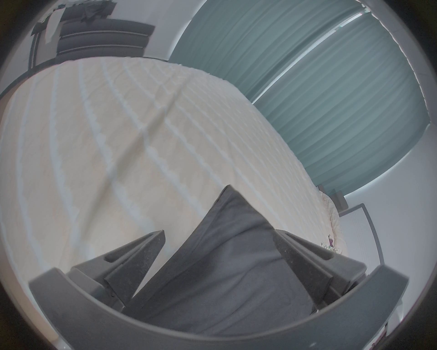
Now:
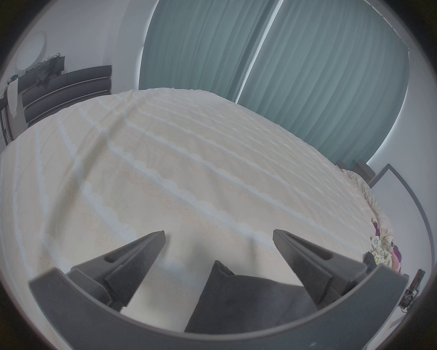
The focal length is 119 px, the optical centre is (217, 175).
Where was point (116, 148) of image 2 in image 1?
[181, 108]
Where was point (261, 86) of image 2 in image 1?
[278, 98]
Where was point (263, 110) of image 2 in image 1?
[272, 119]
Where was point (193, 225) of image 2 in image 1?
[218, 158]
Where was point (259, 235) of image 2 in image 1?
[245, 177]
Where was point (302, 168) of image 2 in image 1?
[281, 167]
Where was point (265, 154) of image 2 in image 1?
[259, 147]
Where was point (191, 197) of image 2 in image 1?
[219, 147]
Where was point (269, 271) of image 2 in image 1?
[245, 193]
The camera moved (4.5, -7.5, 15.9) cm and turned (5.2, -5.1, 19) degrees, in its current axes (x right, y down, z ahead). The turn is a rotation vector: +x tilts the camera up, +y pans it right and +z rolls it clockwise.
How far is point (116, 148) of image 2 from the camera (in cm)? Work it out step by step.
In image 1: (181, 108)
Lens distortion: too large to triangulate
Estimated depth: about 15.9 cm
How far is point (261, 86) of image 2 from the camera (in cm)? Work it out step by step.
In image 1: (278, 98)
Lens distortion: too large to triangulate
Estimated depth: about 96.6 cm
